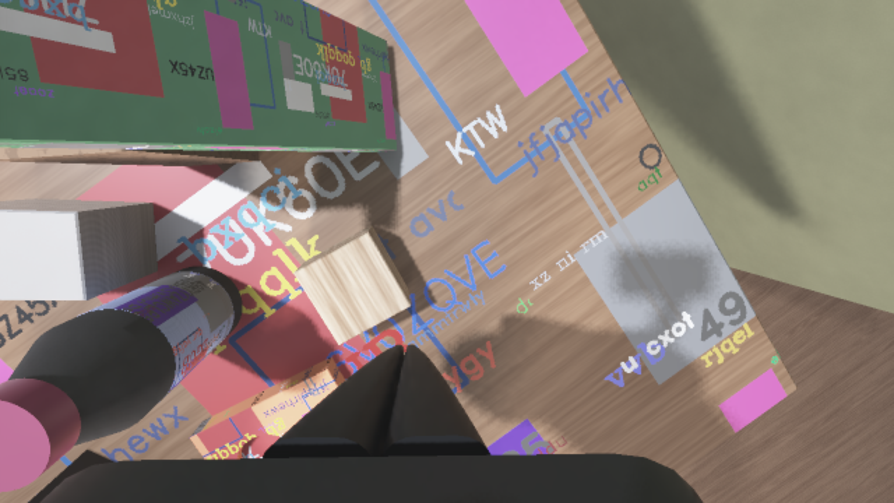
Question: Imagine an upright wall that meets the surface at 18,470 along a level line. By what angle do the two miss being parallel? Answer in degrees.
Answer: 90 deg.

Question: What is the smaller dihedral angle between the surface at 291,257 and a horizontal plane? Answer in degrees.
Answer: 0 deg.

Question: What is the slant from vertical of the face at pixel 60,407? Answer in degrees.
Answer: 0 deg.

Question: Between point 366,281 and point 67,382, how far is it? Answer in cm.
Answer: 13 cm.

